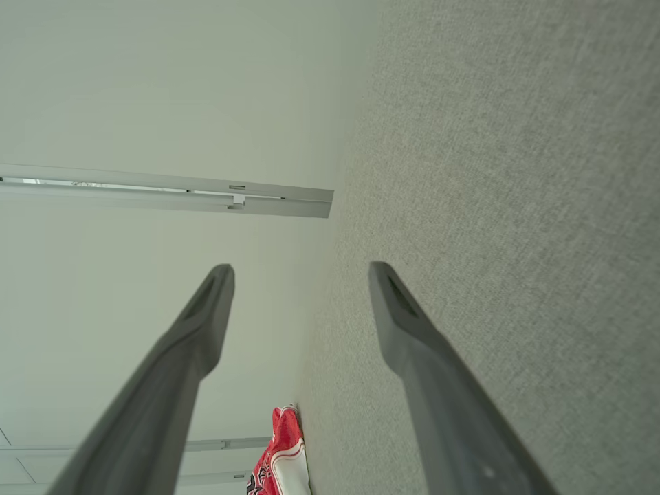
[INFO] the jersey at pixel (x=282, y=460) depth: 48 centimeters
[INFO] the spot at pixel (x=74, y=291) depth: 77 centimeters
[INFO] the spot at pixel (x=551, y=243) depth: 14 centimeters
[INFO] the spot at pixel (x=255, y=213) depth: 77 centimeters
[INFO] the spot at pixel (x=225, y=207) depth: 75 centimeters
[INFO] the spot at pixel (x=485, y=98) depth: 18 centimeters
